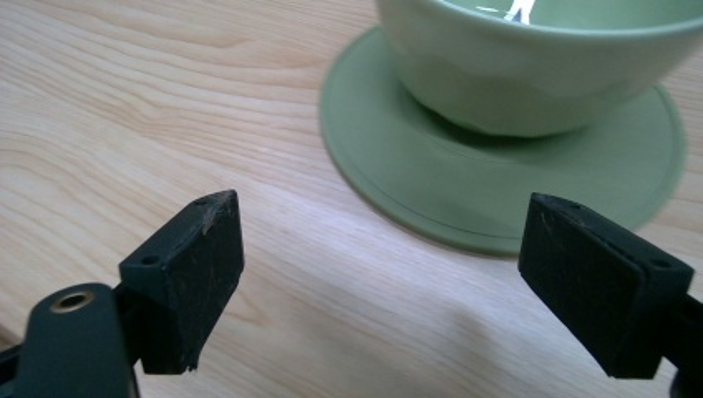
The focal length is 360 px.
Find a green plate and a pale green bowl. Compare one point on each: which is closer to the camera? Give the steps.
Green plate: at (450, 178), depth ≈ 14.4 cm
Pale green bowl: at (518, 78), depth ≈ 10.2 cm
Compare the depths: 10.2 < 14.4
Answer: pale green bowl
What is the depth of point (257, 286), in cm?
12.8
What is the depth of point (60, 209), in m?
0.151
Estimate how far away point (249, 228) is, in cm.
14.1
